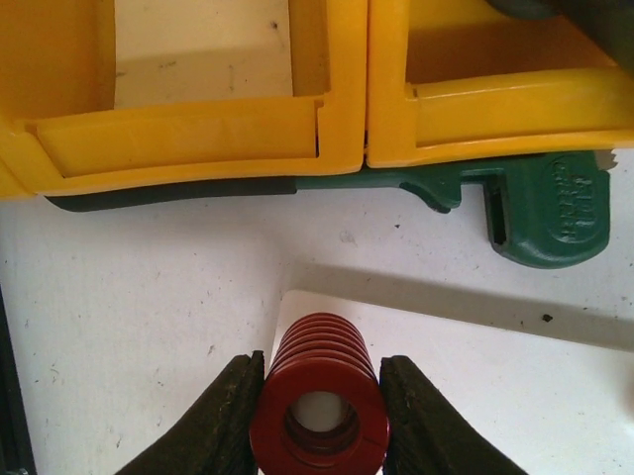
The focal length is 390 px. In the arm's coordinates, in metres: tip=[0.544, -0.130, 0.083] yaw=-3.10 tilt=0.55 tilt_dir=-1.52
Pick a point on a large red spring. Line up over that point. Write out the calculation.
Large red spring: pixel (322, 365)
Going straight down, the gripper lands at: (326, 377)
Offset right in the image ≈ -0.001 m
Offset up in the image ≈ 0.007 m
Image right, in the arm's axes = (cos(yaw), sin(yaw)) = (cos(-3.10), sin(-3.10)) = (-0.999, -0.042)
Image up, in the arm's axes = (-sin(yaw), cos(yaw)) = (0.042, -0.999)
Move = offset right × image right + offset up × image up = -0.001 × (-0.999, -0.042) + 0.007 × (0.042, -0.999) = (0.001, -0.007) m
New position = tip + move = (0.544, -0.130) + (0.001, -0.007) = (0.545, -0.137) m
Length of the move = √(0.001² + (-0.007)²) = 0.007 m
Lined up before the move (within 0.02 m)? 0.007 < 0.02, so yes
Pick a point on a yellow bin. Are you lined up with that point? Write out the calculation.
Yellow bin: pixel (470, 81)
Going straight down, the gripper lands at: (326, 377)
Offset right in the image ≈ 0.045 m
Offset up in the image ≈ 0.084 m
Image right, in the arm's axes = (cos(yaw), sin(yaw)) = (cos(-3.10), sin(-3.10)) = (-0.999, -0.042)
Image up, in the arm's axes = (-sin(yaw), cos(yaw)) = (0.042, -0.999)
Move = offset right × image right + offset up × image up = 0.045 × (-0.999, -0.042) + 0.084 × (0.042, -0.999) = (-0.041, -0.086) m
New position = tip + move = (0.544, -0.130) + (-0.041, -0.086) = (0.503, -0.216) m
Length of the move = √((-0.041)² + (-0.086)²) = 0.095 m
Lined up (within 0.02 m)? 0.095 ≥ 0.02, so no
